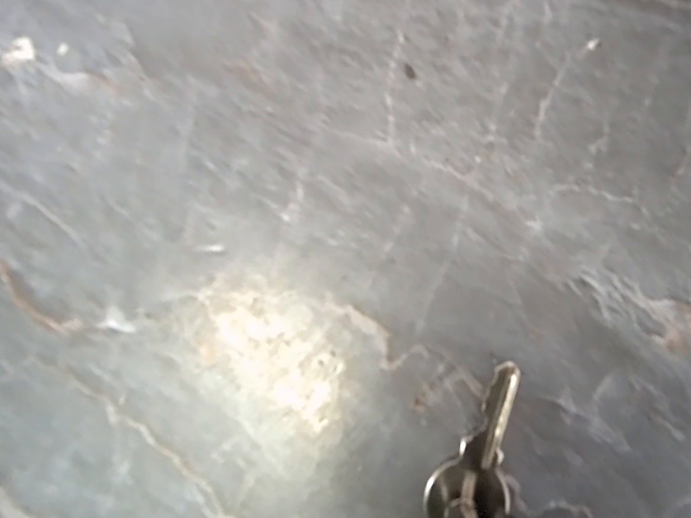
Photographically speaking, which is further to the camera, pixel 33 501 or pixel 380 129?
pixel 33 501

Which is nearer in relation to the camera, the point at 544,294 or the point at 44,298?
the point at 544,294

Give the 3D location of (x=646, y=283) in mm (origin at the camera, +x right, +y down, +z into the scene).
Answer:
(50, 4, 84)

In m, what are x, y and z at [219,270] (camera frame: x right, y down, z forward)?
(-0.020, 0.002, 0.102)

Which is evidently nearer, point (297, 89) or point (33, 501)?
point (297, 89)

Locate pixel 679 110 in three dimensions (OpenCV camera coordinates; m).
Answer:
(0.053, -0.022, 0.078)

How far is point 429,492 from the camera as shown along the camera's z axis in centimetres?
9.9

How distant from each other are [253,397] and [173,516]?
0.026 meters

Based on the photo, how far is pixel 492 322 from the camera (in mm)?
91

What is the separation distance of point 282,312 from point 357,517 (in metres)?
0.037

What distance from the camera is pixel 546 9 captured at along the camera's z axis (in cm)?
8.2

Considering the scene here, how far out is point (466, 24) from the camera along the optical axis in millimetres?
85

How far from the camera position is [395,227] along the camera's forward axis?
0.306 feet

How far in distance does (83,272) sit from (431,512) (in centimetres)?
7.1

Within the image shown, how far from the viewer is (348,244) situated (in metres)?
0.096

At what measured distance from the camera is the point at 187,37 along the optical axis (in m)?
0.097

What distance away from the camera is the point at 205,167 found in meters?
0.100

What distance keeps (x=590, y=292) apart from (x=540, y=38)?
4.0cm

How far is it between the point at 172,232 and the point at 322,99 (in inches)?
1.31

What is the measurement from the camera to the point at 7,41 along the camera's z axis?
4.14 inches

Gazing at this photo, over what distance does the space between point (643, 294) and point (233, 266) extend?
0.227 ft
